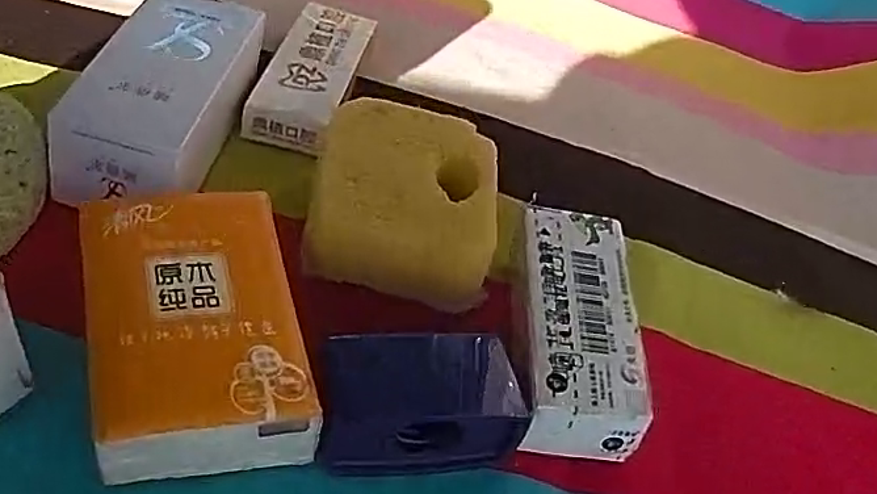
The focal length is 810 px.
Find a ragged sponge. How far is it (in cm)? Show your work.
Position in the image: (403, 189)
Endpoints: (315, 180), (495, 224)
Size in pixels = √((495 − 315)² + (224 − 180)²) = 185 px
Actual size ≈ 5.1 cm
Distance from the camera = focal length × actual size / size in pixels = 810 × 5.1 / 185 = 22.3 cm
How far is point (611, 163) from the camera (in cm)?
29.9
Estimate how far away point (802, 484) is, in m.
0.22
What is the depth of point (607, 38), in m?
0.36
